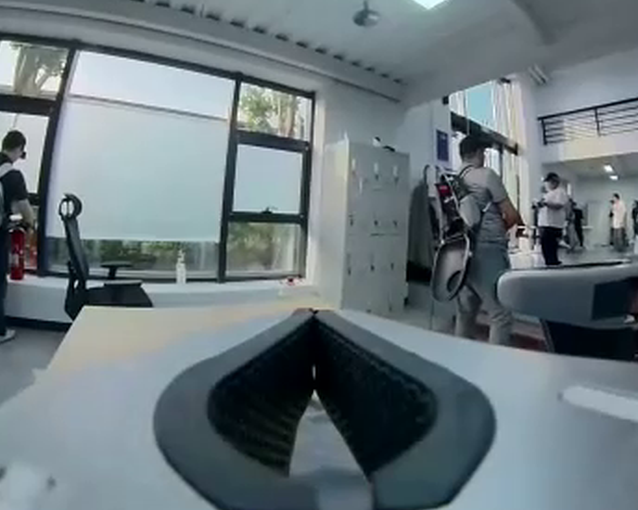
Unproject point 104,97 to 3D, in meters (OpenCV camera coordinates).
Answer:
(-1.960, -1.300, 1.841)

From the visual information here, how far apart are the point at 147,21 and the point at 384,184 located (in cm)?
264.1

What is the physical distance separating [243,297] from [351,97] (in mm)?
2422

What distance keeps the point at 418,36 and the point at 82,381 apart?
122.17 inches

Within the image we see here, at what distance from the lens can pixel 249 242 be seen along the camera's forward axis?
111.80 inches

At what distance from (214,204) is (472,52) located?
306.3 cm

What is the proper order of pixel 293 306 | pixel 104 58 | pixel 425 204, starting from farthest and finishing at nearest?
1. pixel 425 204
2. pixel 104 58
3. pixel 293 306

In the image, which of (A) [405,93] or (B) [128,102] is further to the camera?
(A) [405,93]

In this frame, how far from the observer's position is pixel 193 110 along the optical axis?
7.486ft

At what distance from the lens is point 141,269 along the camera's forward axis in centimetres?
238.9

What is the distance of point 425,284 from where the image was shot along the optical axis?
3165mm

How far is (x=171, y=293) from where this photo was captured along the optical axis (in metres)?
2.247

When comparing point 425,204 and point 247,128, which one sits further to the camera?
point 425,204

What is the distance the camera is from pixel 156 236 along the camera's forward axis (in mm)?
2384

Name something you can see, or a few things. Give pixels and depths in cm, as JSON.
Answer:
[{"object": "office chair", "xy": [73, 255], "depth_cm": 137.0}]

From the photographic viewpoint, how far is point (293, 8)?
169.3cm

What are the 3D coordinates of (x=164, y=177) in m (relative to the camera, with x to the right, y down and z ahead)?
(-1.436, -0.658, 2.293)

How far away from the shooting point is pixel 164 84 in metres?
2.083
